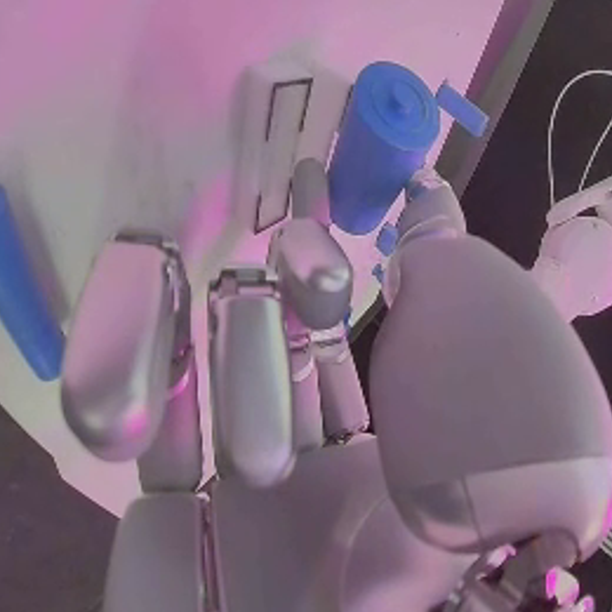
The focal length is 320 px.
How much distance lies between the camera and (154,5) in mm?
64

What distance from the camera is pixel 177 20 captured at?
0.070 metres

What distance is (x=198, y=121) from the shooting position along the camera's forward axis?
96 mm

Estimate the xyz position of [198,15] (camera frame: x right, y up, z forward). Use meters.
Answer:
(-0.034, 0.063, 0.073)

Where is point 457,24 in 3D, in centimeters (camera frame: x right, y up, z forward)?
(10.5, 16.5, 17.6)

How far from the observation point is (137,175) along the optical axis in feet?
0.299

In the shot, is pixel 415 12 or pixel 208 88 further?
pixel 415 12

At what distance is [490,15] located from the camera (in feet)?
0.672

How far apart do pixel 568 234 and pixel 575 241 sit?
0.036 feet

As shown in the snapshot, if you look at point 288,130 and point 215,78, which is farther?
point 288,130

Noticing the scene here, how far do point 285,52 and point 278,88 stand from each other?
15 mm

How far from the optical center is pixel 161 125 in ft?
0.287

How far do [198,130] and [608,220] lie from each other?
37.8 cm

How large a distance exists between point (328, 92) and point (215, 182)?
0.053 metres

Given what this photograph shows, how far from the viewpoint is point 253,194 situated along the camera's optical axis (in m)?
0.126

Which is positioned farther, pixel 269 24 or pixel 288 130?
pixel 288 130

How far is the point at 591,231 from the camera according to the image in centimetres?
23.3

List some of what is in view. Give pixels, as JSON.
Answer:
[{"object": "short blue cylinder", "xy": [377, 144]}, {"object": "blue rod", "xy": [8, 281]}]
